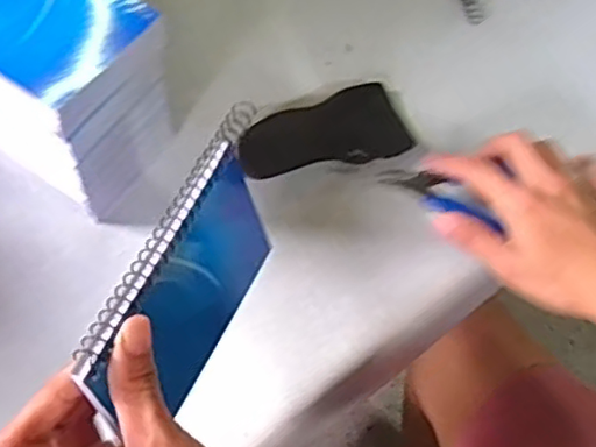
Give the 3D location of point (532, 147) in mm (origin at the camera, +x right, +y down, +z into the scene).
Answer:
(141, -46, 421)

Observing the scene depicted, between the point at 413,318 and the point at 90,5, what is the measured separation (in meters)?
0.25

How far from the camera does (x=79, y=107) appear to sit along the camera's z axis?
0.37 meters

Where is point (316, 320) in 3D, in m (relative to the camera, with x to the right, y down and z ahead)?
(0.011, 0.060, 0.432)

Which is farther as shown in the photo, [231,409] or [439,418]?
[439,418]

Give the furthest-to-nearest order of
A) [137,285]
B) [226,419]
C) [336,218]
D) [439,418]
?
[439,418], [336,218], [226,419], [137,285]

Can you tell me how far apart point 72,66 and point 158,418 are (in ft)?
0.62

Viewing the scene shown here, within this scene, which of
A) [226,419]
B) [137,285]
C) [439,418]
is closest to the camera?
[137,285]

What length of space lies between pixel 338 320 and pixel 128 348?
181 mm

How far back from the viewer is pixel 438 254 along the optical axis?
16.59 inches

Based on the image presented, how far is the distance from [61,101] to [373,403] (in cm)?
95.6

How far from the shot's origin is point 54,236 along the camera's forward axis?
457mm

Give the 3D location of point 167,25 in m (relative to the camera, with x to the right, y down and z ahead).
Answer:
(-0.098, -0.148, 0.534)

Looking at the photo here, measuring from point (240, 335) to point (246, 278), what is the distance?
0.250 ft

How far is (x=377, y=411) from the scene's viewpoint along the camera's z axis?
3.845 feet

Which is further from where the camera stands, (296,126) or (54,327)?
(296,126)

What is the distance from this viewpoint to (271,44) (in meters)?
0.52

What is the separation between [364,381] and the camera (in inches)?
16.34

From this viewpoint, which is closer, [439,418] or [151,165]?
[151,165]

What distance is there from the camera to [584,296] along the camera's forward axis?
375 millimetres

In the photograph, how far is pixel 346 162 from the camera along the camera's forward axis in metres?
0.48

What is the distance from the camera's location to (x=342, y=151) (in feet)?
1.60

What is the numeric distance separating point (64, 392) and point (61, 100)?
0.15 meters
